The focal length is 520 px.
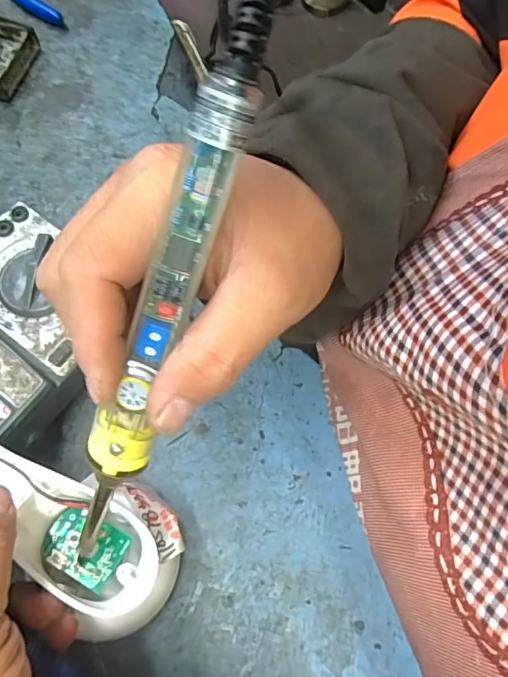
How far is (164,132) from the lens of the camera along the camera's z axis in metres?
0.413

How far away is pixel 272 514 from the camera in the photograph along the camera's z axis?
0.311 metres

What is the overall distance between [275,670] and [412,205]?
25.0 cm

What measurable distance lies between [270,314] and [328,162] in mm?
72

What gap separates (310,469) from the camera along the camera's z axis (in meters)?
0.320

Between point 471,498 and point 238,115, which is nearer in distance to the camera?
point 238,115

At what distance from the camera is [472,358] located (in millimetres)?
154

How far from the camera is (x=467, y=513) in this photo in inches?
8.23

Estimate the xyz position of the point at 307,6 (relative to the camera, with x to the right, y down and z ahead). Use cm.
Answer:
(16.9, -105.4, 164.1)

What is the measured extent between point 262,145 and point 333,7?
5.739ft

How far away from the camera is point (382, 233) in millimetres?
209

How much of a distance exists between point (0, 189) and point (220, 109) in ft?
1.032

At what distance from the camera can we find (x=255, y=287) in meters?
0.178

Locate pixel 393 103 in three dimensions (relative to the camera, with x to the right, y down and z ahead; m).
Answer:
(0.062, -0.105, 0.233)

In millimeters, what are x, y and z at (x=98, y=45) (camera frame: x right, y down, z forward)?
(-137, -257, 448)

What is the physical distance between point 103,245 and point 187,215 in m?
0.028

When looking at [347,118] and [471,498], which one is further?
[347,118]

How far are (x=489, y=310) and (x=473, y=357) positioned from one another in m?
0.017

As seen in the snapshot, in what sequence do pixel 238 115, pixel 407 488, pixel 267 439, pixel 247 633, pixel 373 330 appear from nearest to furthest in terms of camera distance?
pixel 238 115 → pixel 373 330 → pixel 407 488 → pixel 247 633 → pixel 267 439

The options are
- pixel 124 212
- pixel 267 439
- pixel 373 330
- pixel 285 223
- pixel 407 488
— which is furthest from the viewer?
pixel 267 439

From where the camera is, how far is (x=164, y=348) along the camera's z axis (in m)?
0.183

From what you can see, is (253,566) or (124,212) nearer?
(124,212)

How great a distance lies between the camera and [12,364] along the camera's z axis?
0.934 feet
